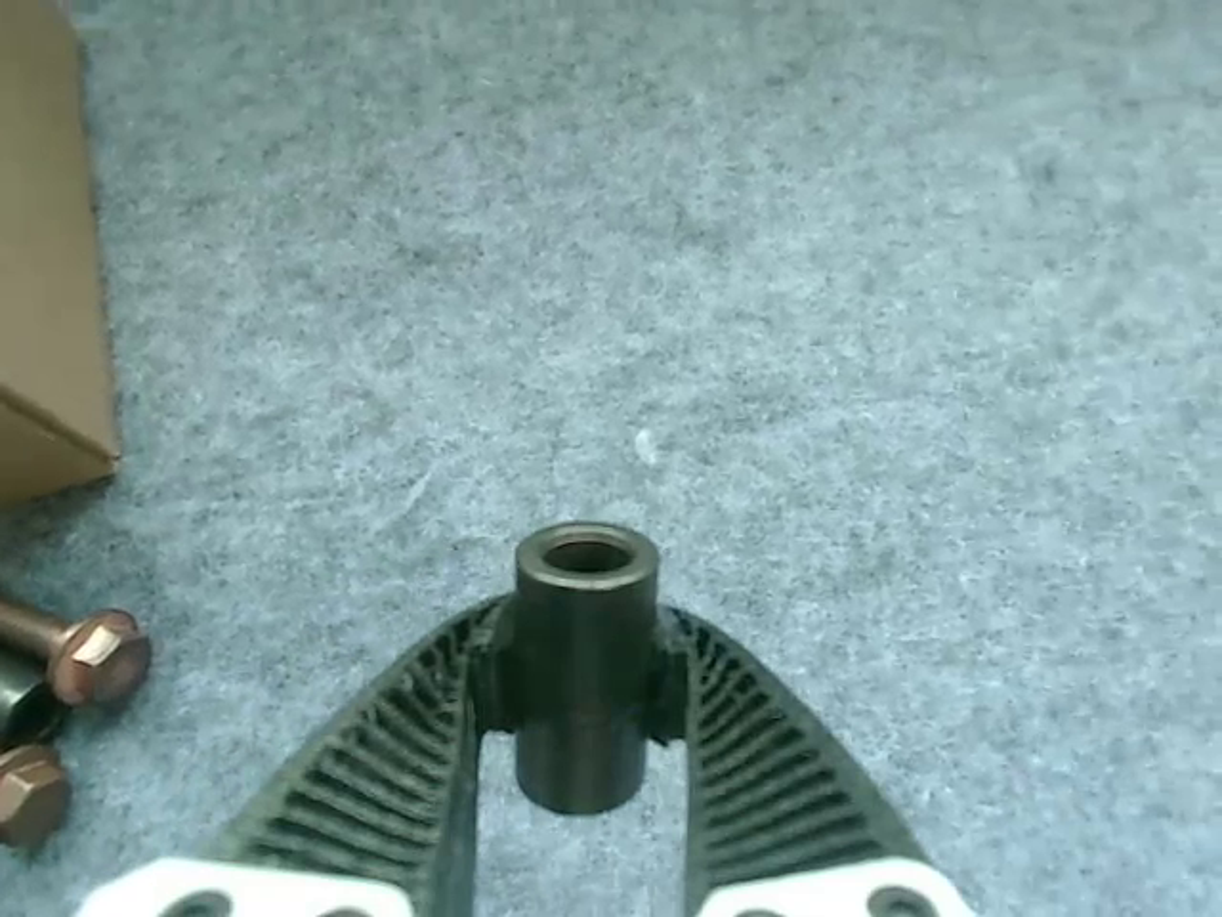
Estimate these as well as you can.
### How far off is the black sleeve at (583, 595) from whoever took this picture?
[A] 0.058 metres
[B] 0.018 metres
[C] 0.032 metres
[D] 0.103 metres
[D]

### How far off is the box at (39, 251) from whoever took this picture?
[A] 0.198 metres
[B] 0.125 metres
[A]

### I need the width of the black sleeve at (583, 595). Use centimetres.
1.8 centimetres

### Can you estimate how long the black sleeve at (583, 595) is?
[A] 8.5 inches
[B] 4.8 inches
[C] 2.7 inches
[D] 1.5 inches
[D]

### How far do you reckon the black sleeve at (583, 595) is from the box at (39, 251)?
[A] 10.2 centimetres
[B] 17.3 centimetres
[B]

